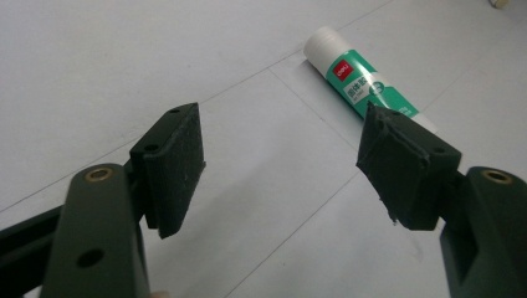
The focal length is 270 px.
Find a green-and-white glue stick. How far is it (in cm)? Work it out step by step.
Position in the image: (349, 73)
Endpoints: (352, 106), (381, 76)
Size in pixels = √((381 − 352)² + (106 − 76)²) = 42 px
Actual size ≈ 2.4 cm
Depth = focal length × actual size / size in pixels = 270 × 2.4 / 42 = 15.4 cm
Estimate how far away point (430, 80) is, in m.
0.201
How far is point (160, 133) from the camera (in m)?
0.084
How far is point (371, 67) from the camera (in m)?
0.163
